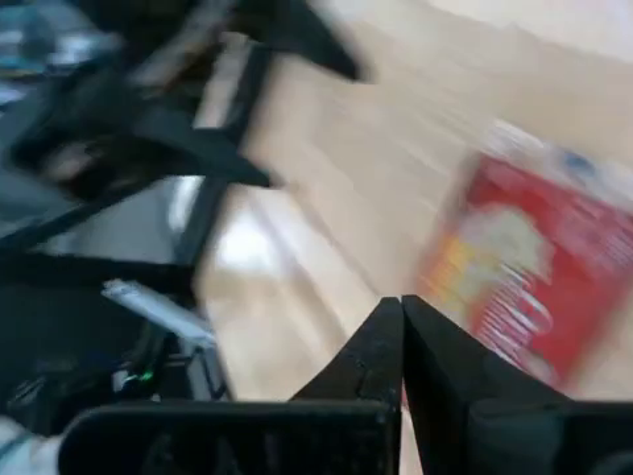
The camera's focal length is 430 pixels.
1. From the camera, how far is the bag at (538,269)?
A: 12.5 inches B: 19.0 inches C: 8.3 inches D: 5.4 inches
C
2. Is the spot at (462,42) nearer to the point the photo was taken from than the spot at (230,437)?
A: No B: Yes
A
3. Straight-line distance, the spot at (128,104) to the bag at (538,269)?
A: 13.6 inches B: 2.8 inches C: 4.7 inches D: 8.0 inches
D
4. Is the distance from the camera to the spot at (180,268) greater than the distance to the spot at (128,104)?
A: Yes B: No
A
